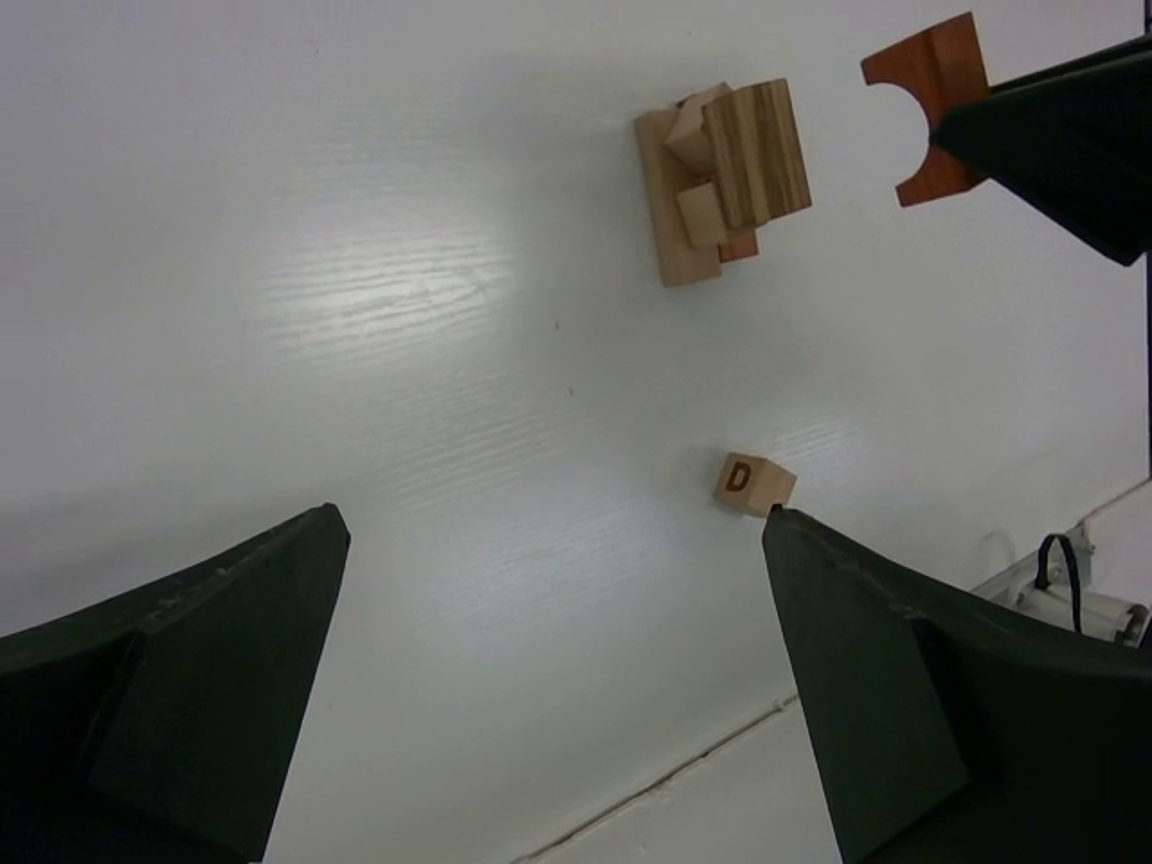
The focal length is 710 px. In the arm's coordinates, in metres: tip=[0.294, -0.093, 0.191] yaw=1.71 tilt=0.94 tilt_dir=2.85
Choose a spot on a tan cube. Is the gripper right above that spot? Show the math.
Tan cube: at (753, 485)
Going straight down, the gripper lands at: (360, 459)
Gap right in the picture ≈ 0.211 m
Gap up in the picture ≈ -0.023 m
Picture right, in the arm's axes = (cos(yaw), sin(yaw)) = (cos(1.71), sin(1.71)) = (-0.139, 0.990)
Picture up, in the arm's axes = (-sin(yaw), cos(yaw)) = (-0.990, -0.139)
Move = gap right · picture right + gap up · picture up = 0.211 · (-0.139, 0.990) + (-0.023) · (-0.990, -0.139) = (-0.007, 0.212) m
New position = tip + move = (0.294, -0.093) + (-0.007, 0.212) = (0.287, 0.119) m
Length of the move = √((-0.007)² + 0.212²) = 0.212 m
Lined up (within 0.02 m)? 0.212 ≥ 0.02, so no
